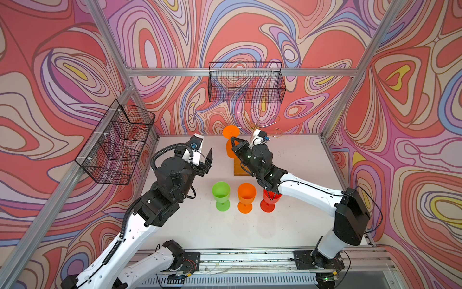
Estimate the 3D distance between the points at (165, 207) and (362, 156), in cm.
96.8
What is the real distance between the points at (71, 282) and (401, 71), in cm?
122.7
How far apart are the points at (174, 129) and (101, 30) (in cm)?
61.9
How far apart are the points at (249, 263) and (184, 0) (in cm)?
113.8
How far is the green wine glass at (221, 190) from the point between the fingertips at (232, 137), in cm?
26.4
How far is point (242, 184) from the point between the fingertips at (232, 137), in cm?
22.3
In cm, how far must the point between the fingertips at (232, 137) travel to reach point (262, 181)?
24.6
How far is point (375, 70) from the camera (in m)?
0.847
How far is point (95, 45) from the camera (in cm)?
74.6
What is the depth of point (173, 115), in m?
1.153
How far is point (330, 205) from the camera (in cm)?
46.6
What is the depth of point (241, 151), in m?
0.674
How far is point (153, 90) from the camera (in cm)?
101.1
